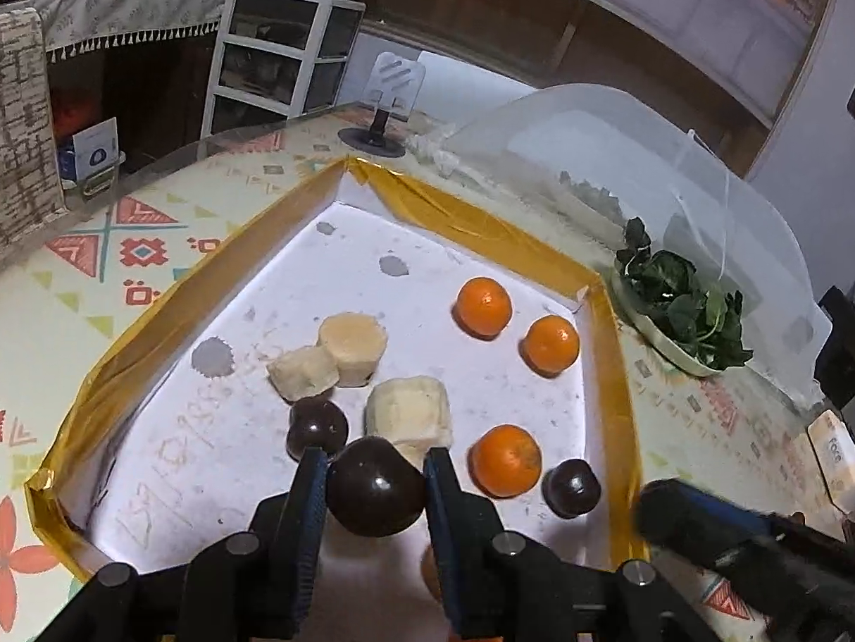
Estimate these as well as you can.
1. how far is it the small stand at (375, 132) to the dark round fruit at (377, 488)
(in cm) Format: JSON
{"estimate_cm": 47.1}
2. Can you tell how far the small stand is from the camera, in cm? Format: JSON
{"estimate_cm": 48.0}
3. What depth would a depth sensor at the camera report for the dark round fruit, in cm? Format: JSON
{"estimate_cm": 11.8}
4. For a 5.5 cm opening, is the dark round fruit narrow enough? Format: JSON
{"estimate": true}
